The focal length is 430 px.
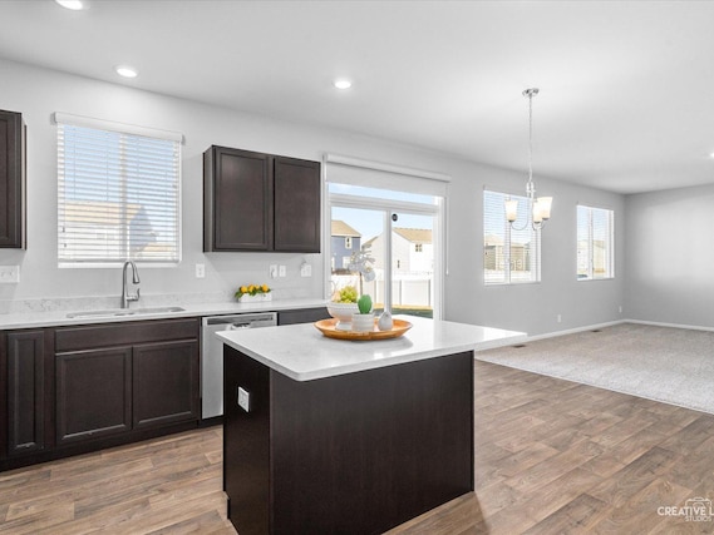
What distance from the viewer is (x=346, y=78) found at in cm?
332

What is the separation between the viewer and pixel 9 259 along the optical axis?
2.99 meters

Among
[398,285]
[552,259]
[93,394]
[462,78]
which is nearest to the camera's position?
[93,394]

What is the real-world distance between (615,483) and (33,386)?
351cm

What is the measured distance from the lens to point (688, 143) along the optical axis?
513 centimetres

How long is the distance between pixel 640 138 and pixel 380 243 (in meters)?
3.19

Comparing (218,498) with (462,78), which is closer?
(218,498)

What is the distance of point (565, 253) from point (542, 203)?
417 centimetres

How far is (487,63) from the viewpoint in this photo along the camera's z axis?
10.1 ft

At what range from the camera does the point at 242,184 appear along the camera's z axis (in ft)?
11.9

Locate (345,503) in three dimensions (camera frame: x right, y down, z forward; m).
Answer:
(-0.05, 1.05, 1.90)

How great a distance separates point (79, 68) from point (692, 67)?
4.46 meters

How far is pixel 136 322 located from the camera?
9.58ft

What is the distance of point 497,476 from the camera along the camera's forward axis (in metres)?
2.54

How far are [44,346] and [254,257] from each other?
1.80 metres

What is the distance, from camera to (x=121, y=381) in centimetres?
288

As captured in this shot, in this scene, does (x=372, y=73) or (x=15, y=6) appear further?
(x=372, y=73)

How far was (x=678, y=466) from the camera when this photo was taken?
2672mm

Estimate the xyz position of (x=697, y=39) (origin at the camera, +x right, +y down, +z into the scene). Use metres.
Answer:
(2.15, -1.45, 2.74)

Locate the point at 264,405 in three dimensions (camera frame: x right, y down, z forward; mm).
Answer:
(-378, 560, 1730)

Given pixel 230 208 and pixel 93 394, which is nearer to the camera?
pixel 93 394

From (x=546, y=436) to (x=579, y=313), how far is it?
5.18 meters

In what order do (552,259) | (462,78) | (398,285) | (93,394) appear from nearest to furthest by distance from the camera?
(93,394) → (462,78) → (398,285) → (552,259)
